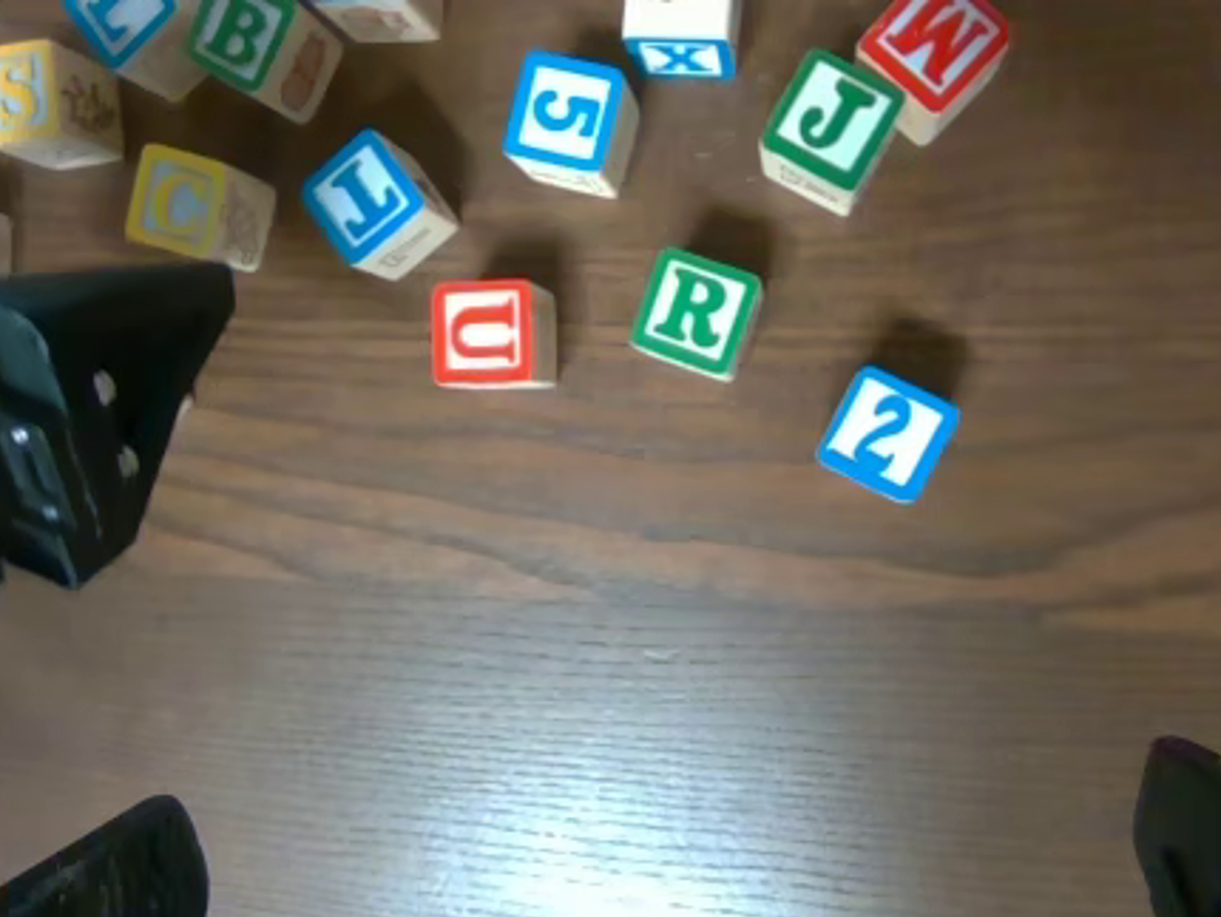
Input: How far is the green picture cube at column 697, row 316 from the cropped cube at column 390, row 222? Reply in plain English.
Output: About 9.6 cm, straight-line.
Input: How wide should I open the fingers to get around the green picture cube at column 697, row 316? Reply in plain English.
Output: Just about 3.1 cm.
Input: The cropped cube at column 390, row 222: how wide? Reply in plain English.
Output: Approximately 3.3 cm.
